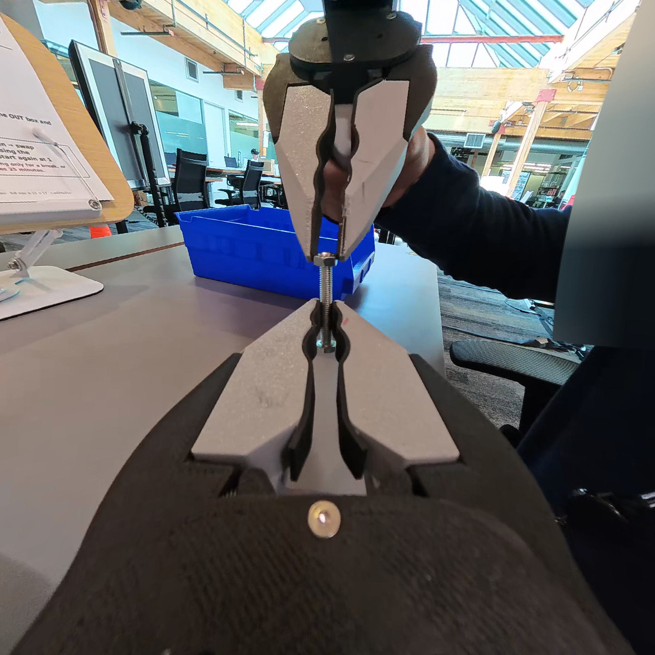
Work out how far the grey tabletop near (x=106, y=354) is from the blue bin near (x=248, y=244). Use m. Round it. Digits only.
0.23
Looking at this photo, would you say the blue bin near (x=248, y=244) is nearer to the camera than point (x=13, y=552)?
No
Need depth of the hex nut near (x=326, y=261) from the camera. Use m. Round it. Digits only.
0.12
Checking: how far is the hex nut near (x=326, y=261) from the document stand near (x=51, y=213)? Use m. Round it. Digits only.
0.36
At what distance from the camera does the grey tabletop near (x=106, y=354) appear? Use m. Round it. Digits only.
0.27
